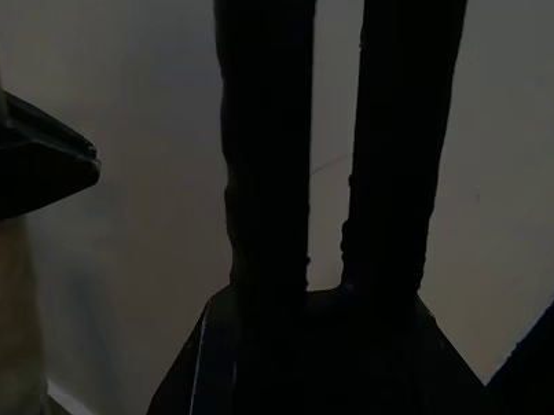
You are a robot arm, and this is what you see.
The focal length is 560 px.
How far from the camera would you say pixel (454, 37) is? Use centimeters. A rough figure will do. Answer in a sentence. From where the picture was taken, pixel (454, 37) is about 6 centimetres away.
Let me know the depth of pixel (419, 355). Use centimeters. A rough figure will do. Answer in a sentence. The depth of pixel (419, 355) is 8 centimetres.
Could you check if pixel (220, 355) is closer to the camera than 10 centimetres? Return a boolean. true
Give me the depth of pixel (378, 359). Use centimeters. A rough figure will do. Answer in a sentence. Measured from the camera, pixel (378, 359) is 8 centimetres away.
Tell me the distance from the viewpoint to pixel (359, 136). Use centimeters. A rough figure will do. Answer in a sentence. Pixel (359, 136) appears at a camera distance of 7 centimetres.
